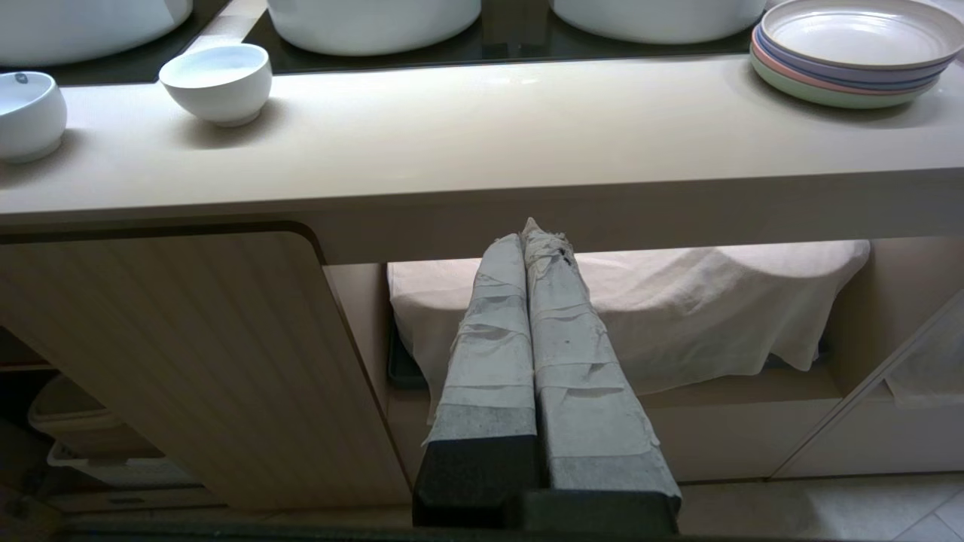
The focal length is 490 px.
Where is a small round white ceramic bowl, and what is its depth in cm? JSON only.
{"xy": [215, 70], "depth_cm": 54.7}
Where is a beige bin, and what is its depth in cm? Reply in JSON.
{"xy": [68, 415], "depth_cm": 87.3}
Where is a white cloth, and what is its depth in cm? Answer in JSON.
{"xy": [701, 307], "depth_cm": 74.5}
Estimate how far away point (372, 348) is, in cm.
73.0
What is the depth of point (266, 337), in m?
0.604
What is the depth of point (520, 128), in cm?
52.5
